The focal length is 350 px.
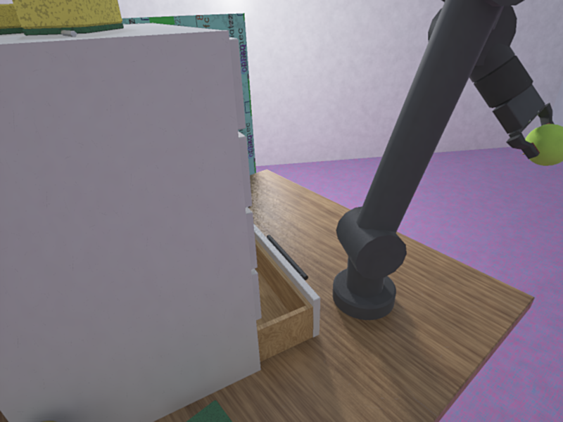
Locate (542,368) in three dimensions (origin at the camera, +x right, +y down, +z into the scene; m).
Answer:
(1.000, 0.605, 1.347)

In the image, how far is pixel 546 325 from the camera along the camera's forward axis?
152.3 centimetres

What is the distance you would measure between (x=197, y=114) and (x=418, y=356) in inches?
19.48

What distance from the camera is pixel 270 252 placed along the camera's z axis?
0.669m

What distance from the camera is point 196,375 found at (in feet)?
1.590

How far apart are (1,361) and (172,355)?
0.175m

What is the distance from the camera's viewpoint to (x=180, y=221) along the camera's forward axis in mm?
371

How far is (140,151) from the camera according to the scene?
32.1 cm

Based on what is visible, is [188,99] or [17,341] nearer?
[188,99]

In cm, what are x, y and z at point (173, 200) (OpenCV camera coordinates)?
(-10.9, -1.1, 35.7)

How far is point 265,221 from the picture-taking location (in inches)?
36.59

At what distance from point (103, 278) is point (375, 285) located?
437mm

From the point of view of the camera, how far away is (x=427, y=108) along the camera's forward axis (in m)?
0.477

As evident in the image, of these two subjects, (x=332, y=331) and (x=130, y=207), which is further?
(x=332, y=331)

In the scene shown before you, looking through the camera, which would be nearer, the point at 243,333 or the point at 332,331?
the point at 243,333

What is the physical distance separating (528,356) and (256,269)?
1300 millimetres

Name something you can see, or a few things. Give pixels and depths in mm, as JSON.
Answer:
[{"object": "sponge", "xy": [67, 16], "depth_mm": 341}]

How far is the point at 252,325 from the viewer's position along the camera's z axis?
49.5 cm
